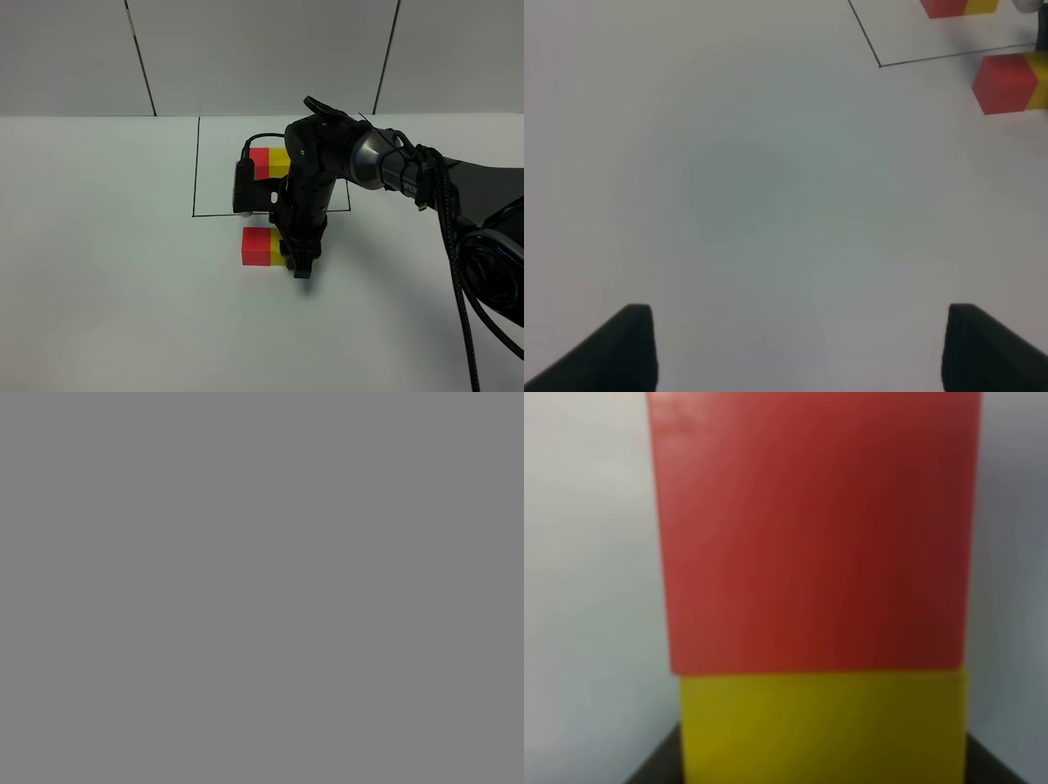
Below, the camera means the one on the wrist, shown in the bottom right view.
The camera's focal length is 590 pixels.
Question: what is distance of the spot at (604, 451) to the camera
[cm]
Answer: Approximately 12.0 centimeters.

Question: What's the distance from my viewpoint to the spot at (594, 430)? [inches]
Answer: Approximately 4.7 inches.

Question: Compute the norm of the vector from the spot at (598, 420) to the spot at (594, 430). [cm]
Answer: Approximately 0.2 centimeters.

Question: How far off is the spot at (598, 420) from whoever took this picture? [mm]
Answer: Approximately 119 millimeters.

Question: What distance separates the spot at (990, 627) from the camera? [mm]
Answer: Approximately 133 millimeters.

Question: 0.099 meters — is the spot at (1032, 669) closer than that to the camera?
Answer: Nope.

